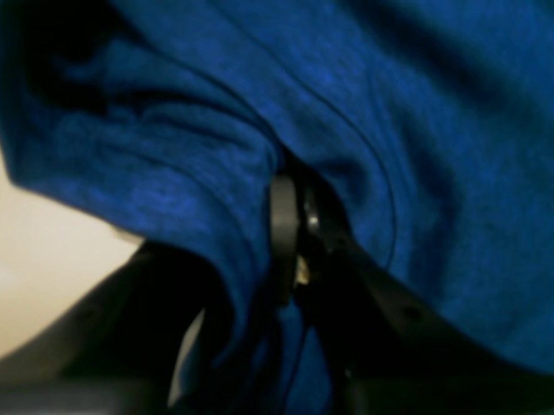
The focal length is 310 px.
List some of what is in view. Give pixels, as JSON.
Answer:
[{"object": "blue fabric", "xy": [397, 144]}]

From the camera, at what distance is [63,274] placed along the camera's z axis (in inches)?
4.44

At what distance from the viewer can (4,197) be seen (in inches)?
4.22

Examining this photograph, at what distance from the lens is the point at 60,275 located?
112 mm

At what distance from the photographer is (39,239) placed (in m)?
0.110

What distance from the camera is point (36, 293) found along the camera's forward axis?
111 millimetres

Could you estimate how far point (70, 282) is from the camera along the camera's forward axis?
0.114m

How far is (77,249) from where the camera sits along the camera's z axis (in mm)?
113
